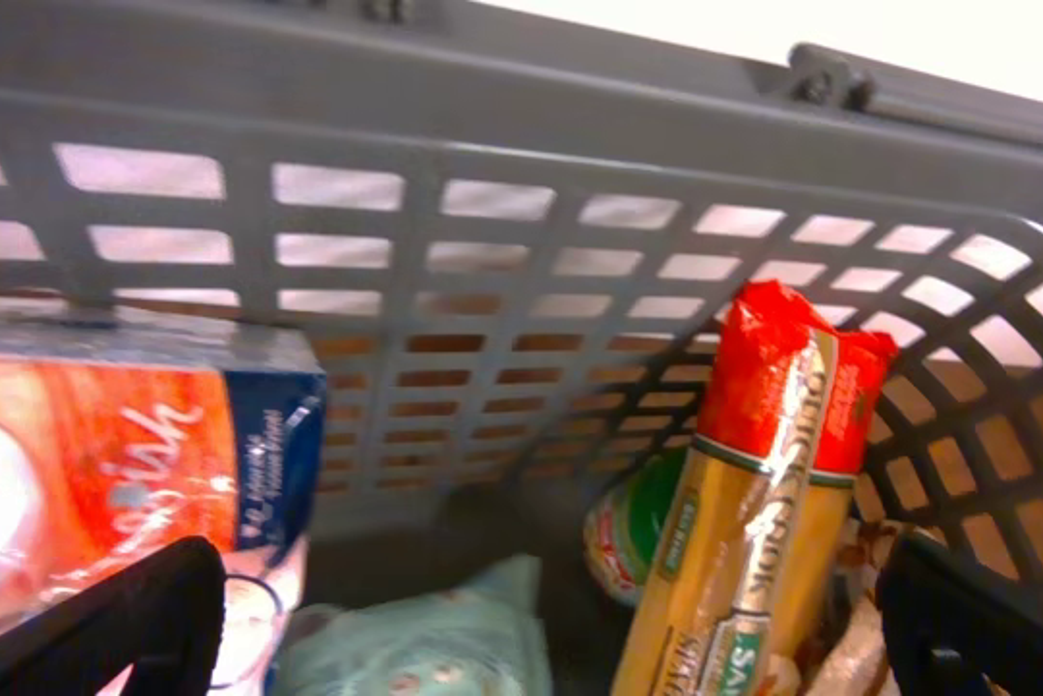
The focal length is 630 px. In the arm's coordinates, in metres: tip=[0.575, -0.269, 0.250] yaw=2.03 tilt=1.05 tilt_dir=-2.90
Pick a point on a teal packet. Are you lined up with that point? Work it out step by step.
Teal packet: pixel (447, 644)
Going straight down, the gripper lands at: (406, 665)
Gap right in the image ≈ 0.016 m
Gap up in the image ≈ 0.009 m
Image right, in the arm's axes = (cos(yaw), sin(yaw)) = (cos(2.03), sin(2.03)) = (-0.443, 0.896)
Image up, in the arm's axes = (-sin(yaw), cos(yaw)) = (-0.896, -0.443)
Move = gap right × image right + gap up × image up = 0.016 × (-0.443, 0.896) + 0.009 × (-0.896, -0.443) = (-0.015, 0.010) m
Goal = tip + move = (0.575, -0.269) + (-0.015, 0.010) = (0.560, -0.259) m
Distance to move = √((-0.015)² + 0.010²) = 0.018 m
Lined up (within 0.02 m)? 0.018 < 0.02, so yes
